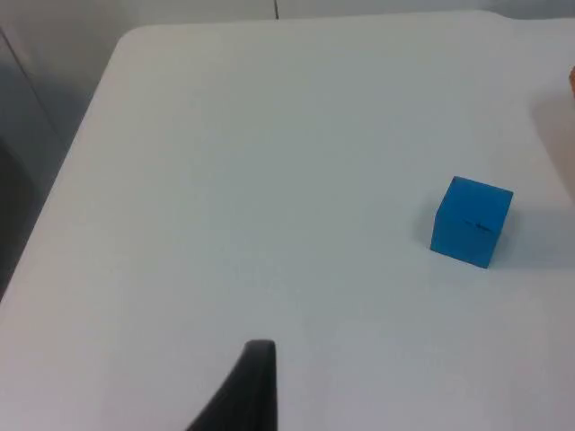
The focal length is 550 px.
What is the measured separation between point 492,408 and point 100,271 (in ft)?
1.10

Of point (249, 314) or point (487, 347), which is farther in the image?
point (249, 314)

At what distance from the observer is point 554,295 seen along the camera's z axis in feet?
1.45

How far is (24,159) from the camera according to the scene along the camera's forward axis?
944 millimetres

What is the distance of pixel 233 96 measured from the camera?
63.9cm

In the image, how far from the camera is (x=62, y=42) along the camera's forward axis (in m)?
0.77

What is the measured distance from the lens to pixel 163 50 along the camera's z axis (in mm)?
711

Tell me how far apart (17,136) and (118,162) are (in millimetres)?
423

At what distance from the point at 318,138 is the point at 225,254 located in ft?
0.57

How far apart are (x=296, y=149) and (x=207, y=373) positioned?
257 millimetres

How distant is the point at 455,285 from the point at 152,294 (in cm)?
25.3

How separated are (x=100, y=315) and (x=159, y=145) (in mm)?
209

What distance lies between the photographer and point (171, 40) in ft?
2.38

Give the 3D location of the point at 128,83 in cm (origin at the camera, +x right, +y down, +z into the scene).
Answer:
(-19.5, -17.2, 67.0)

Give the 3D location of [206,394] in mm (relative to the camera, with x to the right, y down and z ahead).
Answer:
(-62, 125, 408)

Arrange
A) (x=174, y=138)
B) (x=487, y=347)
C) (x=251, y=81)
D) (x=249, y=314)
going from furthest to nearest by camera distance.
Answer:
(x=251, y=81)
(x=174, y=138)
(x=249, y=314)
(x=487, y=347)

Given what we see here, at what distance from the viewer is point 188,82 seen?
2.178 feet

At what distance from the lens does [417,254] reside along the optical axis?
47.7 centimetres

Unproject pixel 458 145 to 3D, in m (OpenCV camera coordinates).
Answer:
(0.169, -0.081, 0.559)

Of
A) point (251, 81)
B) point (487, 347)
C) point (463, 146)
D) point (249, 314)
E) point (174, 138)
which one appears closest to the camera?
point (487, 347)

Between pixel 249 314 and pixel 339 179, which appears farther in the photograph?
pixel 339 179

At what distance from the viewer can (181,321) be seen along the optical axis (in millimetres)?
450
